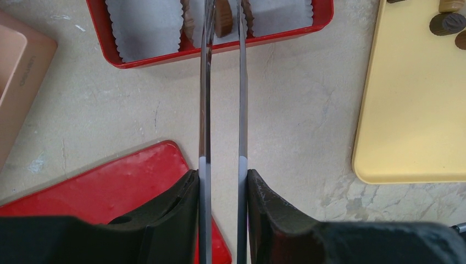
toward the yellow tray at (410,145), the camera-relative depth direction for the red box at (188,52): farther
Which way the red box at (188,52) moves to reach the yellow tray at (410,145), left or right in the image: right.
For the red box at (188,52) to end up where the brown chocolate at (449,22) is, the camera-frame move is 11 inches right, 2 inches up and 3 inches forward.
Looking at the image, the yellow tray at (410,145) is positioned relative to the brown chocolate at (449,22) in this vertical direction: down.
